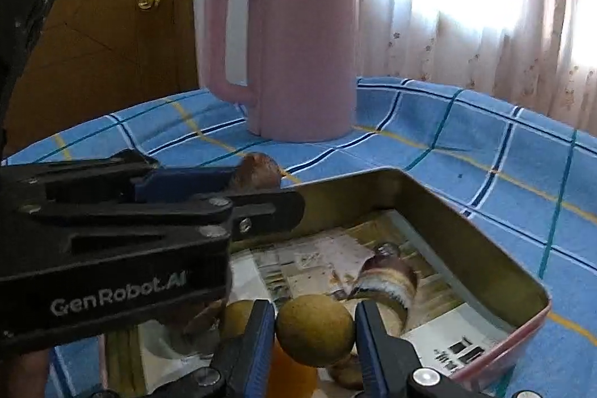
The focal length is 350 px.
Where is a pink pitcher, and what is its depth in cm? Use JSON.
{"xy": [299, 94], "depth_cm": 36.4}
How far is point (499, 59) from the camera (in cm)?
107.5
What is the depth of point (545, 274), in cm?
21.1
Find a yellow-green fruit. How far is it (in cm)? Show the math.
Location: (315, 330)
Edges: (315, 294), (315, 367)
Span in the image = 367 - 294 = 73 px
Actual span ≈ 2.5 cm
Distance = focal length × actual span / span in the image = 350 × 2.5 / 73 = 12.0 cm
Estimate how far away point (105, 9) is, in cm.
73.1
